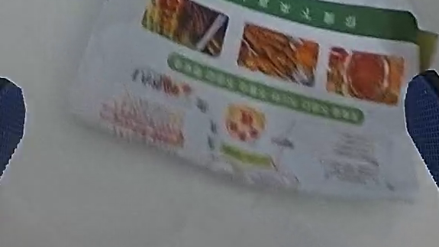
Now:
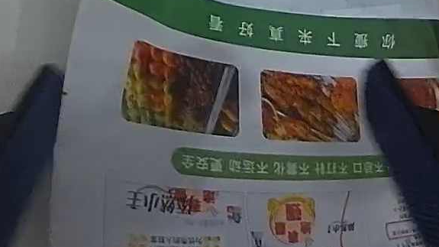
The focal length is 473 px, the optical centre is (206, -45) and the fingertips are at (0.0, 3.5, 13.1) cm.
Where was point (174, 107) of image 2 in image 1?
[177, 28]
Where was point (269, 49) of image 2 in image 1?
[256, 10]
